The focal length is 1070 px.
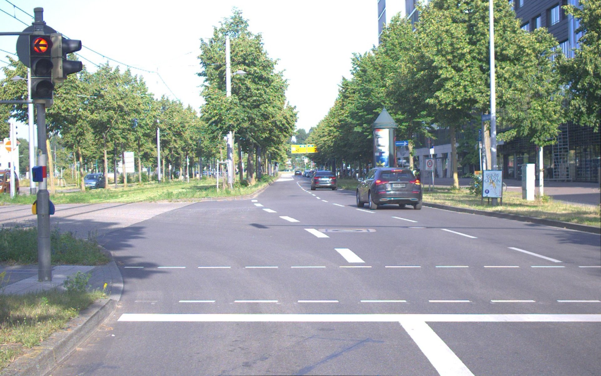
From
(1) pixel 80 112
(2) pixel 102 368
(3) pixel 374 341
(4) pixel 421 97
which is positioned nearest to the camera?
(2) pixel 102 368

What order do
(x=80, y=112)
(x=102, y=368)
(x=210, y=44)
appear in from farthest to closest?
1. (x=80, y=112)
2. (x=210, y=44)
3. (x=102, y=368)

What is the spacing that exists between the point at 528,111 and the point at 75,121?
37131 mm

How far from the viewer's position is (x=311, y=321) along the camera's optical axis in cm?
1054

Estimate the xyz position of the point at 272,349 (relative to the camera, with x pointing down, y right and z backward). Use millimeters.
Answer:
(1362, -216, -8889)

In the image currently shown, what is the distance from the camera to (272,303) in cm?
1186

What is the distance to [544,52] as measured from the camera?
36649mm

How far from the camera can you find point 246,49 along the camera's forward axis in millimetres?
63987

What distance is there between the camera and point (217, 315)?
1102cm

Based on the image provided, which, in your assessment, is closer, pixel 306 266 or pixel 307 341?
pixel 307 341

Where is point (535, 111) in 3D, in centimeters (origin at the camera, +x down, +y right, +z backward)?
(-253, 831, -3758)

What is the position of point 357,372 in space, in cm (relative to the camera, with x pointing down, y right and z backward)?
(138, 44, -794)

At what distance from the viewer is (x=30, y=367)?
7.35 metres

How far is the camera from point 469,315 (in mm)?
10979

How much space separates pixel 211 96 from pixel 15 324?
54836mm

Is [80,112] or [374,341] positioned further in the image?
[80,112]

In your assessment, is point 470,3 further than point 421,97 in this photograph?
No

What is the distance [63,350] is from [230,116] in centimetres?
4774

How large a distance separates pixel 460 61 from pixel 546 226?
1914cm

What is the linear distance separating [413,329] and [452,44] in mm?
34654

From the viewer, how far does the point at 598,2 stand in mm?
28393

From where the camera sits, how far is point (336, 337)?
956cm

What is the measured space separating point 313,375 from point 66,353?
1942 millimetres
